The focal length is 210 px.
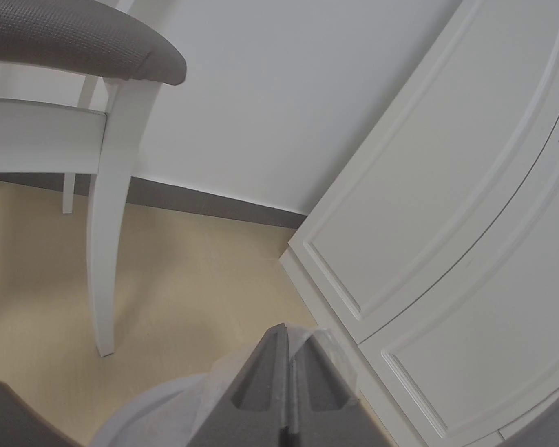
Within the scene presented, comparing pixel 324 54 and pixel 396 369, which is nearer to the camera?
pixel 396 369

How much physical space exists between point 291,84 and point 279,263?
606mm

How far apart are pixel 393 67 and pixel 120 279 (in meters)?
1.12

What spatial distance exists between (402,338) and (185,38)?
0.87 meters

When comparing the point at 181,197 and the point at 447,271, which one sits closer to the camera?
the point at 447,271

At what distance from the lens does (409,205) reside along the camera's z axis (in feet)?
1.50

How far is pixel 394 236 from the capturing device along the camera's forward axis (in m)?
0.48

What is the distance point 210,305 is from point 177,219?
1.021 ft

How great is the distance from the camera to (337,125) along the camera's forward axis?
75.4 centimetres

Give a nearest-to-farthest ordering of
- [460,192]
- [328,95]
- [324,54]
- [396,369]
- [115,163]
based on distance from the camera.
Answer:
[115,163]
[460,192]
[396,369]
[324,54]
[328,95]

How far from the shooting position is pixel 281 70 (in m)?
0.52

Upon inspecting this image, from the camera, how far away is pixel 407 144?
0.47 m

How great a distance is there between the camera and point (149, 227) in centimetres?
55.0

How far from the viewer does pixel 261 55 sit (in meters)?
0.47

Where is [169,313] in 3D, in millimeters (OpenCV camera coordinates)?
(-237, 192, 405)

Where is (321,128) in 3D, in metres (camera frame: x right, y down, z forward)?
(0.155, -0.350, 0.733)

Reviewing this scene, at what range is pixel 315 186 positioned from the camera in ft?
3.08

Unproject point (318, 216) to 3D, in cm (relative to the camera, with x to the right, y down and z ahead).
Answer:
(12.3, -2.3, 66.1)

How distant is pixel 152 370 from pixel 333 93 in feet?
2.93

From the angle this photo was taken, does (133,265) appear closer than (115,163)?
No

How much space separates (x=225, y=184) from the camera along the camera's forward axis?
2.326 ft

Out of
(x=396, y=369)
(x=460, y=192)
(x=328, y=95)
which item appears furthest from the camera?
(x=328, y=95)

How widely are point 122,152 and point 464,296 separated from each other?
0.58 meters
